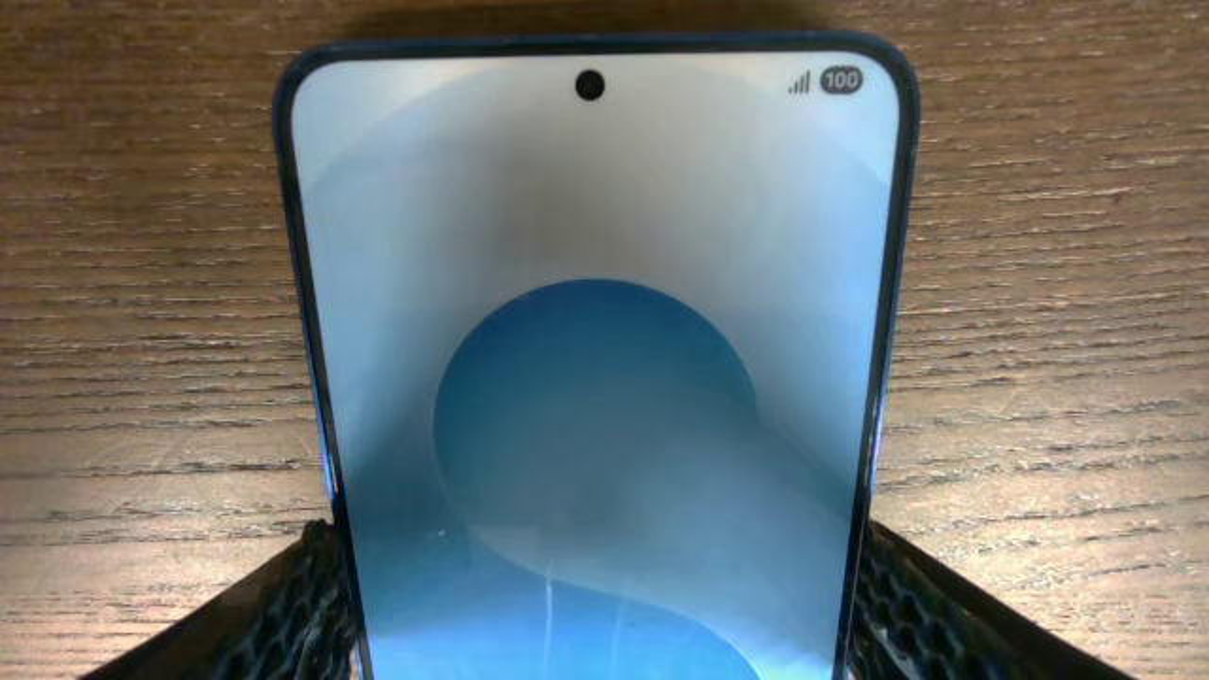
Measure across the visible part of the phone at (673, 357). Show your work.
Real size ≈ 7.1 cm
Edges: (311, 364), (889, 354)
Apparent size = √((889 − 311)² + (364 − 354)²) = 578 px
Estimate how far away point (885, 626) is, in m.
0.078
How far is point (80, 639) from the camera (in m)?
0.102
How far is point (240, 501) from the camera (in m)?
0.095
